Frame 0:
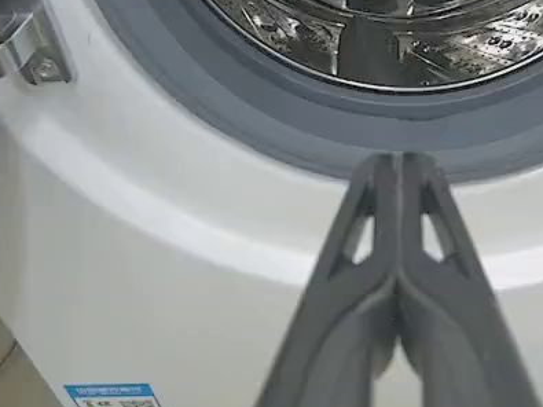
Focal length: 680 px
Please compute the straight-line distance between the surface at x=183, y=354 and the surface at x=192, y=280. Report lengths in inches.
3.4 inches
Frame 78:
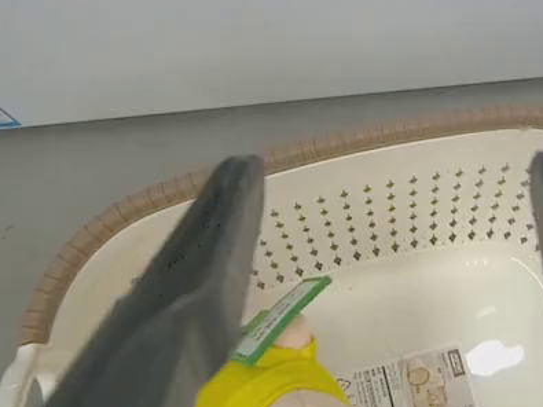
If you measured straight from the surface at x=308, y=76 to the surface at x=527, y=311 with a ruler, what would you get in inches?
8.3 inches
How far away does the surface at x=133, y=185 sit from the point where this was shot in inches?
20.4 inches
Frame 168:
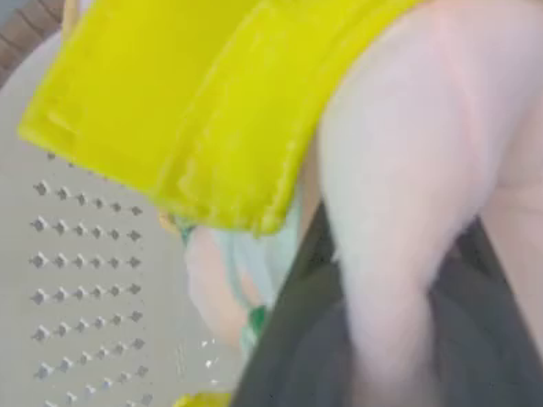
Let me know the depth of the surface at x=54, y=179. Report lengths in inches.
10.6 inches
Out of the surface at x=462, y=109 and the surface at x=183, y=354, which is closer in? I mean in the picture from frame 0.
the surface at x=462, y=109
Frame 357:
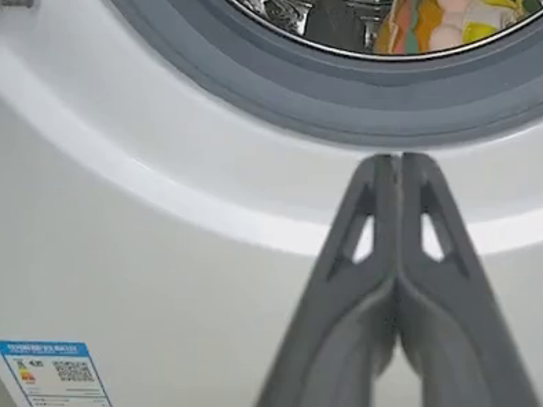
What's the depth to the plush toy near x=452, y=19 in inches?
17.6 inches
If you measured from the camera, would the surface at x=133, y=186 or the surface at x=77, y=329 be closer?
the surface at x=133, y=186
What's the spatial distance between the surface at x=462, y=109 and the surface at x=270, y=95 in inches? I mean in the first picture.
5.0 inches
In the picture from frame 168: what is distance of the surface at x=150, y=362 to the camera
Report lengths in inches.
12.2 inches
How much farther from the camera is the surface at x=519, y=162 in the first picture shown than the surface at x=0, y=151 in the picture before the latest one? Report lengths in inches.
5.7 inches
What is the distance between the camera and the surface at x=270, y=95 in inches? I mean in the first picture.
16.6 inches
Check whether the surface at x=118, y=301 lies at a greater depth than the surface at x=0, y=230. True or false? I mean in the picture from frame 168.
true
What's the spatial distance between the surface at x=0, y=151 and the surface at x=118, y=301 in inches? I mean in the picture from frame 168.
3.4 inches
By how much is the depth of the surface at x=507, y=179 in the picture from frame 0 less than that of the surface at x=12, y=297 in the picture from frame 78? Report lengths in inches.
4.2 inches
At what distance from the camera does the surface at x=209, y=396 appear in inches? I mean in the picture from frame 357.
23.3 inches
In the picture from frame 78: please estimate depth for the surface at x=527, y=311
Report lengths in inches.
16.6 inches
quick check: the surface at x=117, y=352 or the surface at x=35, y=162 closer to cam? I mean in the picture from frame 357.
the surface at x=35, y=162
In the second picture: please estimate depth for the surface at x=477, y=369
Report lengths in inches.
16.5 inches
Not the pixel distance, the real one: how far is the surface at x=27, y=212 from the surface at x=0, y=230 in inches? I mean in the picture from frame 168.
0.5 inches
